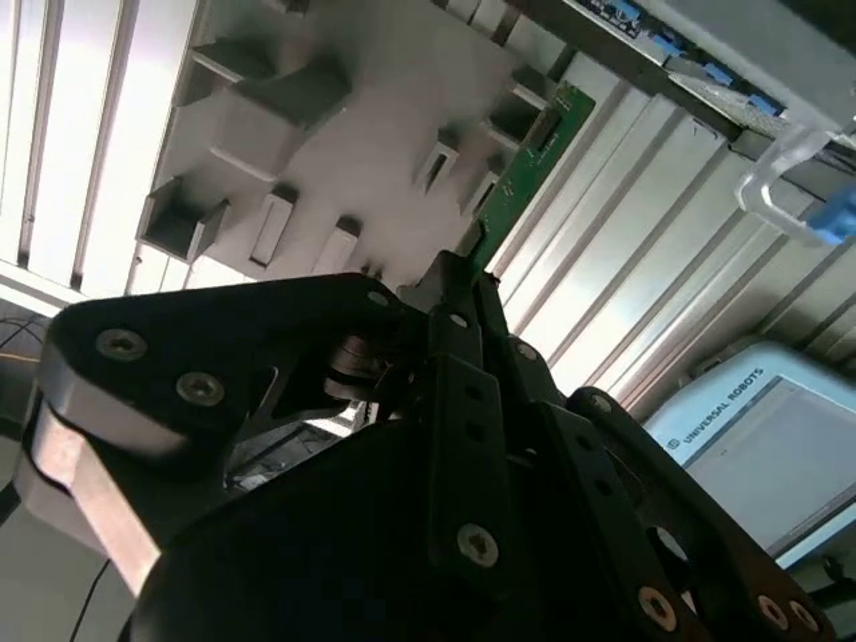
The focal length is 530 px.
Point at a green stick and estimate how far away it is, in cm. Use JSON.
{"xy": [522, 166], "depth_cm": 15.5}
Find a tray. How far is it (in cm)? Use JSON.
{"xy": [363, 134], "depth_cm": 33.2}
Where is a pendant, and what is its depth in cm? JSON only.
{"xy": [763, 428], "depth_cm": 41.6}
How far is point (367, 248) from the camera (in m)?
0.372
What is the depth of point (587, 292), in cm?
39.1
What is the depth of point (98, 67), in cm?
32.4
